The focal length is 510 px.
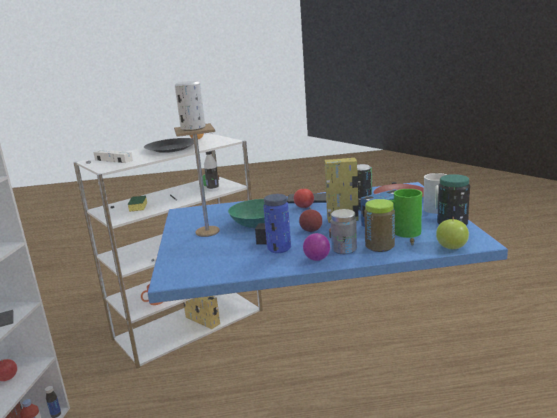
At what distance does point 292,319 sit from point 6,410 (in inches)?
54.58

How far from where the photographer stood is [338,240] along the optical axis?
126.1 cm

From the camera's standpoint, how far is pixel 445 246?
1246 mm

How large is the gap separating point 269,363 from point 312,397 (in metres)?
0.308

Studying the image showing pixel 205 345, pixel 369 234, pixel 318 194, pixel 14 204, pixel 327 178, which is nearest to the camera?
pixel 369 234

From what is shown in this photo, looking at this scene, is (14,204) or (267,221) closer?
(267,221)

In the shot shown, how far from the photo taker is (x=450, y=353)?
7.711ft

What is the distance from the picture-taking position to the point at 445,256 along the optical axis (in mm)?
1226

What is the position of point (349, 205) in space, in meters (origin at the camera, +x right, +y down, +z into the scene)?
(0.205, -0.009, 1.465)

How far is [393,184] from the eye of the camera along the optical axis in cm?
170.9

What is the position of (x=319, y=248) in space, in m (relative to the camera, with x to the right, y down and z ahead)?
(0.099, 0.094, 1.216)

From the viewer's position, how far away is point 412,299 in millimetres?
2817

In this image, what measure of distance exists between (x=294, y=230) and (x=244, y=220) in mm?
147

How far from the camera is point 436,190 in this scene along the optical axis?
4.709 feet

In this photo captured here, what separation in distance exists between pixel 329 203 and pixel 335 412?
102.5cm

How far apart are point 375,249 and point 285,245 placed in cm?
22.5

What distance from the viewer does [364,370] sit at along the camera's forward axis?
228.0 centimetres

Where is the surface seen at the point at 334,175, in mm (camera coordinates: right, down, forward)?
(157, -95, 1433)

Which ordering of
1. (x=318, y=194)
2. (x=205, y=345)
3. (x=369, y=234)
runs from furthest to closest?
(x=205, y=345) → (x=318, y=194) → (x=369, y=234)

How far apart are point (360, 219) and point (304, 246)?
31.8cm

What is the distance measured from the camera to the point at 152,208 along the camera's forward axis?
2.378 metres

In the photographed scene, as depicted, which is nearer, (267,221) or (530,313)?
(267,221)
